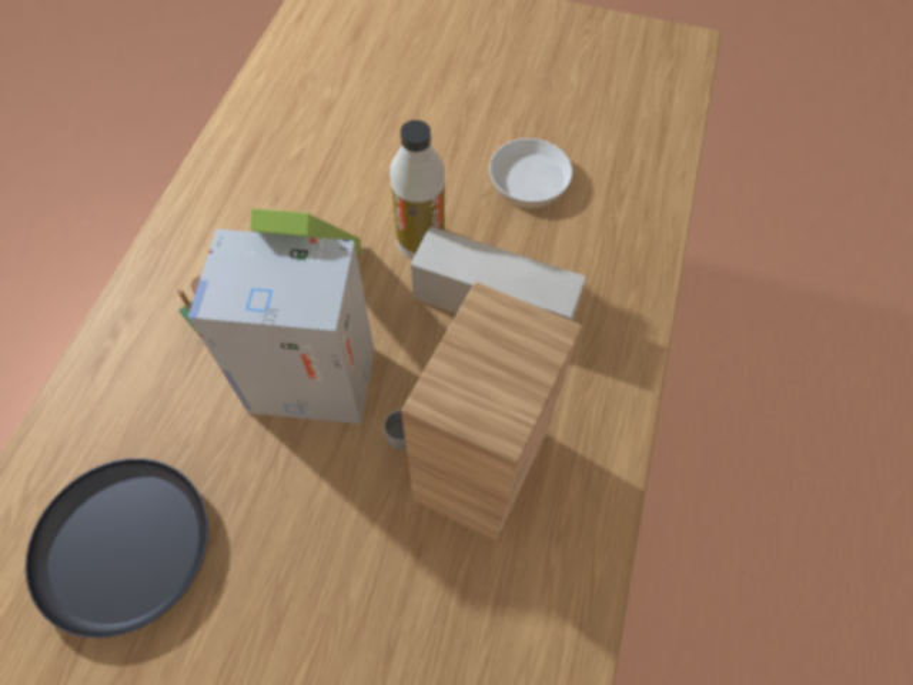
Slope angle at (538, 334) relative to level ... 0°
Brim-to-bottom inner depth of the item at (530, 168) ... 0.7 inches
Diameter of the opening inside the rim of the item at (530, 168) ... 3.9 inches
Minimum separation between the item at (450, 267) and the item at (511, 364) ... 3.6 inches
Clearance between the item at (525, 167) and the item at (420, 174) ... 3.3 inches
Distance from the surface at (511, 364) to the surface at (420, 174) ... 10.9 inches
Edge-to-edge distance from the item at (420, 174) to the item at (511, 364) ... 7.1 inches
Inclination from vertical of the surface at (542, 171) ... 90°
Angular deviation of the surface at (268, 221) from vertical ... 58°
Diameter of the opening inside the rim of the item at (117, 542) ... 6.2 inches
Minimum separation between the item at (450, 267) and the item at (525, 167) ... 4.2 inches
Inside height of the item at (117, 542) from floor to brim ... 0.6 inches
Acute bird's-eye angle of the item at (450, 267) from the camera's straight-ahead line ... 70°
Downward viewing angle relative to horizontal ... 61°
